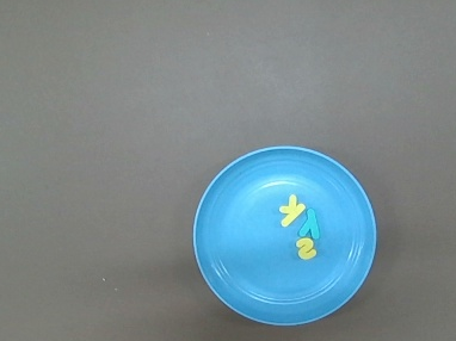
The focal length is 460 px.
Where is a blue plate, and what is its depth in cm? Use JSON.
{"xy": [282, 274], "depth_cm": 52.3}
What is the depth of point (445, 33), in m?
0.49
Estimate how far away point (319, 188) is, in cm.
51.0
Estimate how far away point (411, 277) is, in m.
0.52
